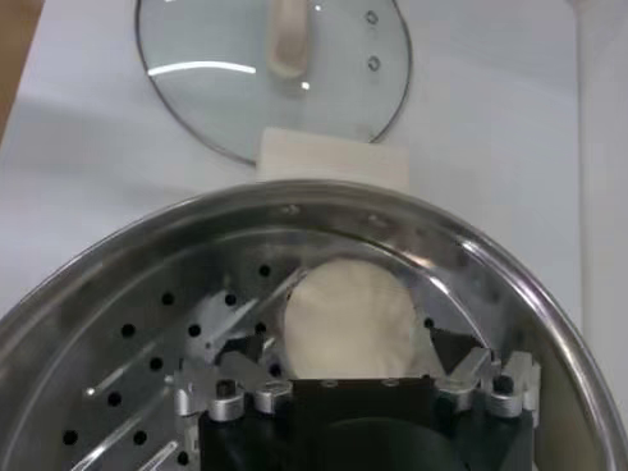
Estimate the camera's range to the spot at pixel column 601, row 300. Reply in plain English.

Relative to the camera, the spot at pixel column 601, row 300 sits at a depth of 46.0 cm.

Please tell me whether the spot at pixel column 151, row 351 or the spot at pixel column 137, row 452 is farther from the camera. Reply in plain English.

Between the spot at pixel column 151, row 351 and the spot at pixel column 137, row 452, the one lying at greater depth is the spot at pixel column 151, row 351.

How far is the spot at pixel column 576, row 167 from the spot at pixel column 553, row 319? Reply in plain English.

The spot at pixel column 553, row 319 lies at a distance from the spot at pixel column 576, row 167 of about 34.5 cm.

What's the spatial distance between the spot at pixel column 137, row 452 and the spot at pixel column 151, row 312? Reply in plain English.

A straight line from the spot at pixel column 137, row 452 to the spot at pixel column 151, row 312 would be 7.3 cm long.

